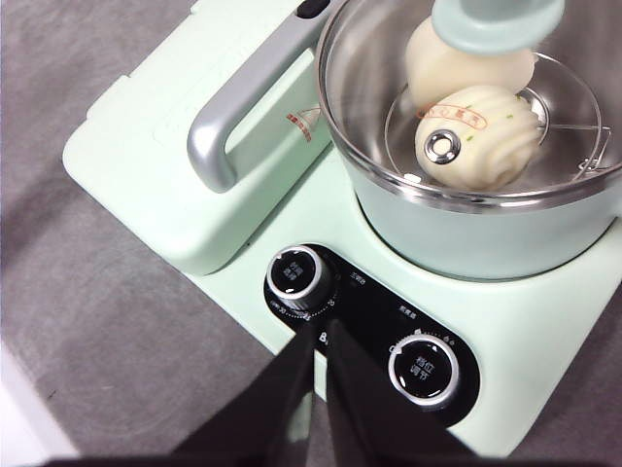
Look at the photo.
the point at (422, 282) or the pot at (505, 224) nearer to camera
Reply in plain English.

Going with the pot at (505, 224).

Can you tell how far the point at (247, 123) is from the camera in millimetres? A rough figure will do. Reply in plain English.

It's 268 millimetres away.

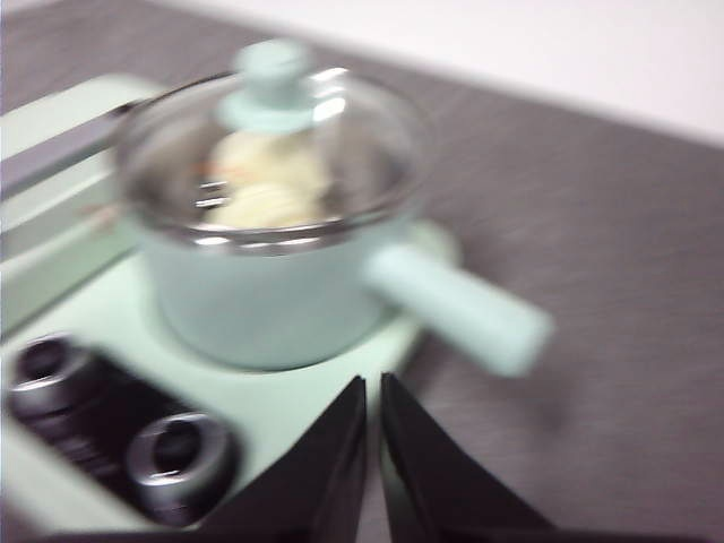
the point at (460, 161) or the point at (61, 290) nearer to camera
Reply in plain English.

Going with the point at (61, 290).

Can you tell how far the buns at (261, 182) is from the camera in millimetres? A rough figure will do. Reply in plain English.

It's 284 millimetres away.

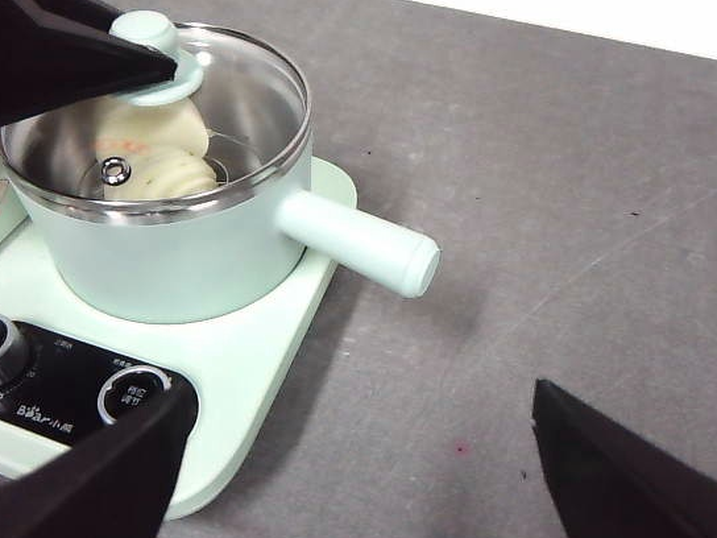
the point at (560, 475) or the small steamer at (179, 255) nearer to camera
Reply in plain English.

Going with the point at (560, 475).

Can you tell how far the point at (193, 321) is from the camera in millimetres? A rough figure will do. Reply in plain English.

It's 327 millimetres away.

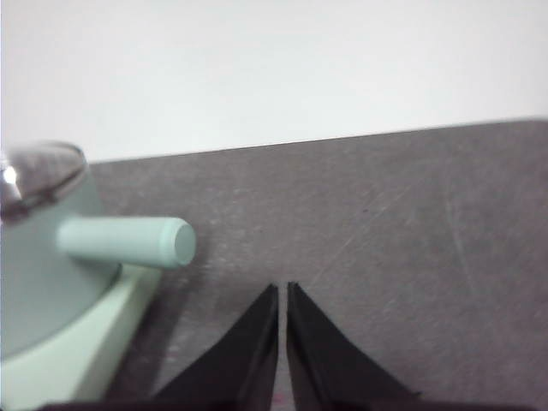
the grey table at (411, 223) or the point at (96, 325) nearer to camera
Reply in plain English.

Going with the point at (96, 325).

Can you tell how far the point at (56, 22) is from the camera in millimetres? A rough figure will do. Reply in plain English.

It's 653 millimetres away.

